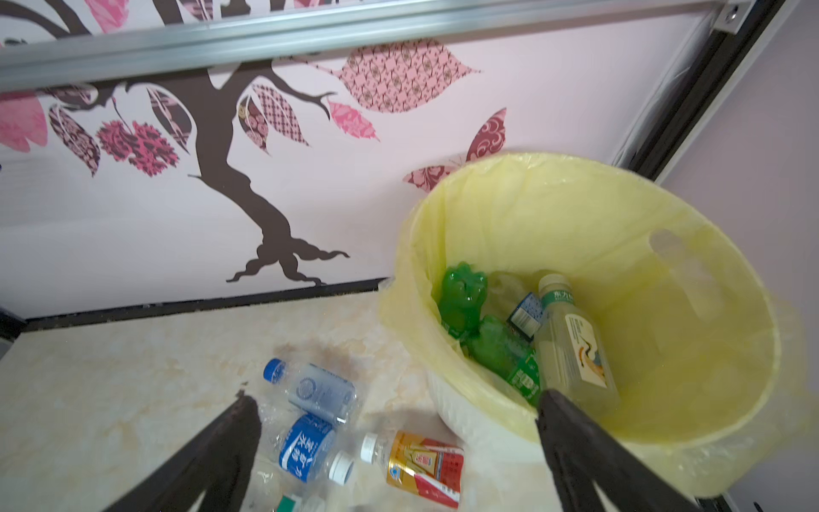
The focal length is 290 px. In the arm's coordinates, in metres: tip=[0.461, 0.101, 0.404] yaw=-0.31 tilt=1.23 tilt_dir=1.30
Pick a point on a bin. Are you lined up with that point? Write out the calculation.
Bin: at (704, 345)
Going straight down, the gripper lands at: (419, 497)
Offset right in the image ≈ 0.235 m
Offset up in the image ≈ 0.071 m
Image right, in the arm's axes = (cos(yaw), sin(yaw)) = (cos(-0.31), sin(-0.31)) = (0.952, -0.305)
Image up, in the arm's axes = (-sin(yaw), cos(yaw)) = (0.305, 0.952)
Move = offset right × image right + offset up × image up = 0.235 × (0.952, -0.305) + 0.071 × (0.305, 0.952) = (0.245, -0.004) m
New position = tip + move = (0.461, 0.101) + (0.245, -0.004) = (0.706, 0.097) m
Length of the move = √(0.245² + (-0.004)²) = 0.245 m
Lined up (within 0.02 m)? 0.245 ≥ 0.02, so no
